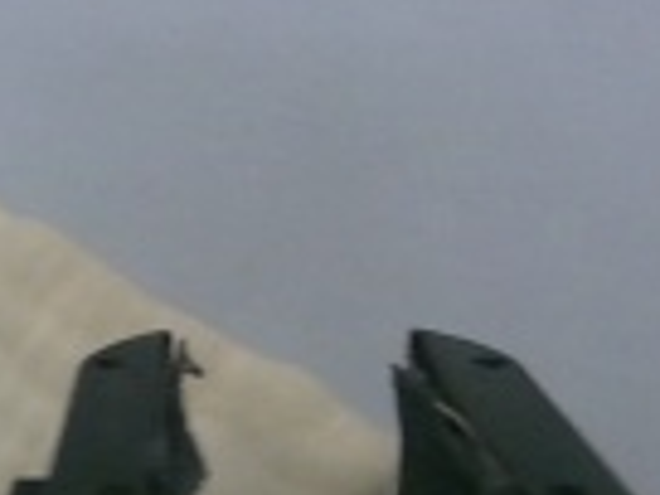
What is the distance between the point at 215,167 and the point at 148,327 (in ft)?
0.098

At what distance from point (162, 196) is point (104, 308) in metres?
0.021

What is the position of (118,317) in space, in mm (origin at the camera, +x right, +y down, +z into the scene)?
(-30, 10, 145)

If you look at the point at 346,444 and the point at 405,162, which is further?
the point at 405,162

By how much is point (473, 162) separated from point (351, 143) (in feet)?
0.061

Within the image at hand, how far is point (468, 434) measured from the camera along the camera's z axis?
8.7cm

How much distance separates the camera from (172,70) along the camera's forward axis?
0.566ft

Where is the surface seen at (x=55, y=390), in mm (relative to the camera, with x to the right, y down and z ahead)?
(-35, 18, 130)

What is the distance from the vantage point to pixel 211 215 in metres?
0.157

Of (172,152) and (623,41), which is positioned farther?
(623,41)

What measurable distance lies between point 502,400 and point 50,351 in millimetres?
72

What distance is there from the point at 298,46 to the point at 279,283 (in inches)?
1.81

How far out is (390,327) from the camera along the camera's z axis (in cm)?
15.0

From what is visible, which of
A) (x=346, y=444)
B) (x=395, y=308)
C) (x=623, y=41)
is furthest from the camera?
(x=623, y=41)

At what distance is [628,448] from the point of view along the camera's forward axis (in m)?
0.144

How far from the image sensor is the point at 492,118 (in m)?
0.173

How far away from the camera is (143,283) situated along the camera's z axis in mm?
150

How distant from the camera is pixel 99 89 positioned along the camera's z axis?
0.555 feet

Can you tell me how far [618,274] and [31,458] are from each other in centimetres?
8.8

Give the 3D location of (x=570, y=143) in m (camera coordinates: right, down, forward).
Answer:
(0.036, -0.016, 0.172)

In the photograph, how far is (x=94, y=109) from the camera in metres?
0.167

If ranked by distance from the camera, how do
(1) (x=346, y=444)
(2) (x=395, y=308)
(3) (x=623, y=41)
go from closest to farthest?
1. (1) (x=346, y=444)
2. (2) (x=395, y=308)
3. (3) (x=623, y=41)
